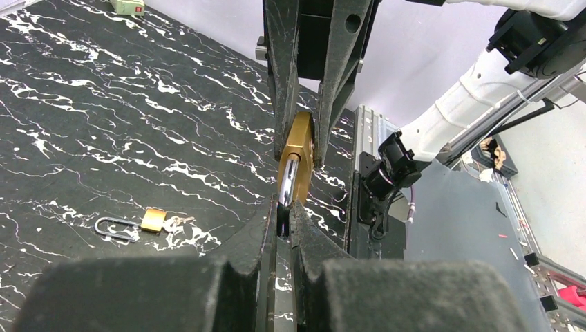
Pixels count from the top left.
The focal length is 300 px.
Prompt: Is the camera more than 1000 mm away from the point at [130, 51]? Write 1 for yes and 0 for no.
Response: 0

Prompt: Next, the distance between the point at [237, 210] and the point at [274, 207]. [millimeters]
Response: Looks like 365 mm.

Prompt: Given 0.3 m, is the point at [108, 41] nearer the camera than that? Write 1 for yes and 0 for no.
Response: 0

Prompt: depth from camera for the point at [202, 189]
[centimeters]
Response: 47.7 cm from the camera.

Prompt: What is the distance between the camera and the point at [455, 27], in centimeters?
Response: It's roughly 65.2 cm from the lens.

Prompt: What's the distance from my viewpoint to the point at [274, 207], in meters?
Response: The depth is 0.127 m.

